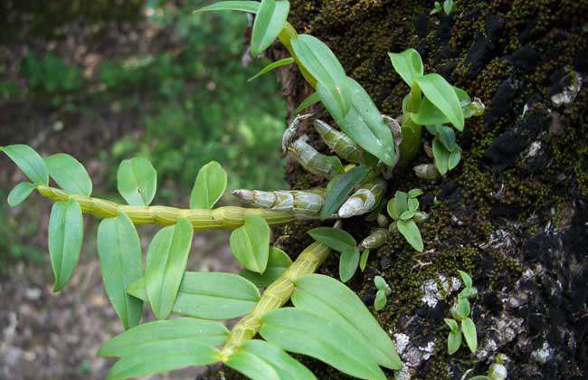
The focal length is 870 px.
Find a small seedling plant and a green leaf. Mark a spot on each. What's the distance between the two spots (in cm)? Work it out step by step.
Small seedling plant: at (462, 318), depth ≈ 47.0 cm
Green leaf: at (164, 336), depth ≈ 45.0 cm
Gap across the image ≈ 15.8 cm
Depth gap = 47.0 − 45.0 = 2.0 cm
Total distance = √(gap across the image² + depth gap²) = √(15.8² + 2.0²) = 15.9 cm
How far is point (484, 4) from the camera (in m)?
0.510
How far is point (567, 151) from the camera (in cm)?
48.6
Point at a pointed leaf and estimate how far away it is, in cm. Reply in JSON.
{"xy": [209, 295], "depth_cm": 48.3}
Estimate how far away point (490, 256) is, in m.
0.483
